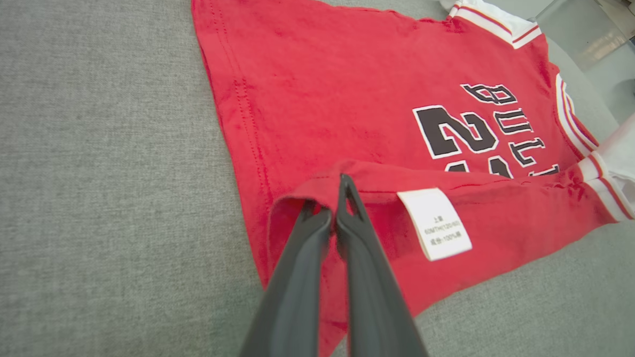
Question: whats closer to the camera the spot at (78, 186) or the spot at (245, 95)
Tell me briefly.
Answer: I'd say the spot at (78, 186).

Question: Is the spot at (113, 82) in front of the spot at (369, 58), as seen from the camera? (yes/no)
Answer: Yes

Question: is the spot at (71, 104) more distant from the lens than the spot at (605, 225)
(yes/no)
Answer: No

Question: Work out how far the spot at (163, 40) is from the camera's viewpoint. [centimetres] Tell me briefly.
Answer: It's roughly 16.0 centimetres from the lens.

